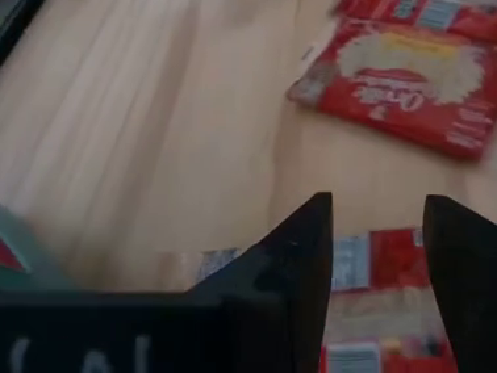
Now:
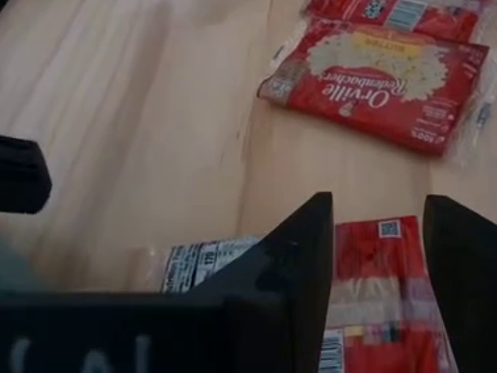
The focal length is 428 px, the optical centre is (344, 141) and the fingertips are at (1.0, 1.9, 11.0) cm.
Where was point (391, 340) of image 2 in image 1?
[431, 354]
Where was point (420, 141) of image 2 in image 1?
[456, 145]
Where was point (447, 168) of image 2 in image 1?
[484, 173]
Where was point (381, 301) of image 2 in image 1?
[418, 312]
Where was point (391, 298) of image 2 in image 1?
[428, 310]
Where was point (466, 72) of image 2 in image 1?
out of view
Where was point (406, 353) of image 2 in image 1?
[444, 368]
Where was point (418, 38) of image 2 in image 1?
[452, 38]
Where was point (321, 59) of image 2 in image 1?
[351, 61]
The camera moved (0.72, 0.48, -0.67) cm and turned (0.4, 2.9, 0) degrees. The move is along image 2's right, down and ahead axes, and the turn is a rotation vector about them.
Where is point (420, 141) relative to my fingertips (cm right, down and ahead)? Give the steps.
Match in image 1: (456, 145)
Lens distortion: small
Without the rotation = (456, 145) rotated by (-0.4, -2.9, 0) degrees = (433, 148)
Shift in x = 433 − 420 = 13 px
Pixels from centre = 433 − 344 = 89 px
Depth = (focal length × move right − pixels from centre × move ahead) / shift = (428 × 0.72 − 89 × (-0.67)) / 13 = (308.16 − (-59.63)) / 13 = 367.79 / 13 = 28.3 cm
Right of the camera = (x − centre x) × depth / focal length = (420 − 344) × 28.3 / 428 = 5.0 cm
Down from the camera = (y − centre y) × depth / focal length = (141 − 141) × 28.3 / 428 = 0.0 cm
Offset = (right, down, depth) − fingertips = (5.0, 0.0, 28.3) − (1.0, 1.9, 11.0) = (4.0, -1.9, 17.3) cm
Between the fingers? no
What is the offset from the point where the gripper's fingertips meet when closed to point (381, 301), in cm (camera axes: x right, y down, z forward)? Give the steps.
Match in image 1: (418, 312)
Lens distortion: small
Without the rotation = (418, 312) rotated by (-0.4, -2.9, 0) degrees = (396, 314)
Shift in x = 396 − 381 = 15 px
Pixels from centre = 396 − 344 = 52 px
Depth = (focal length × move right − pixels from centre × move ahead) / shift = (428 × 0.72 − 52 × (-0.67)) / 15 = (308.16 − (-34.84)) / 15 = 343 / 15 = 22.9 cm
Right of the camera = (x − centre x) × depth / focal length = (381 − 344) × 22.9 / 428 = 2.0 cm
Down from the camera = (y − centre y) × depth / focal length = (301 − 141) × 22.9 / 428 = 8.6 cm
Offset = (right, down, depth) − fingertips = (2.0, 8.6, 22.9) − (1.0, 1.9, 11.0) = (1.0, 6.7, 11.9) cm
Between the fingers? no
